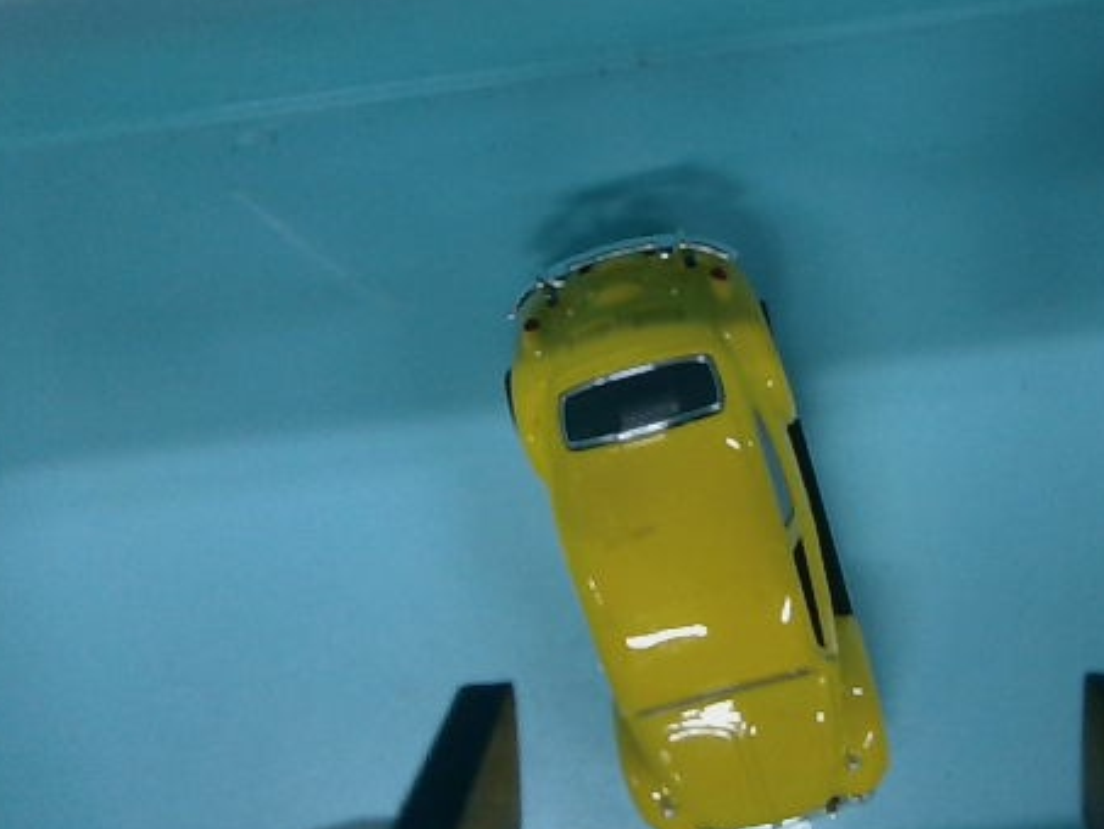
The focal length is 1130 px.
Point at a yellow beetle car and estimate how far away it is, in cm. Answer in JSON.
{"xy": [686, 566], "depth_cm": 17.9}
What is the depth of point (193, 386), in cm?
20.8
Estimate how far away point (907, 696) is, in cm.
21.7
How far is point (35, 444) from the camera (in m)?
0.211
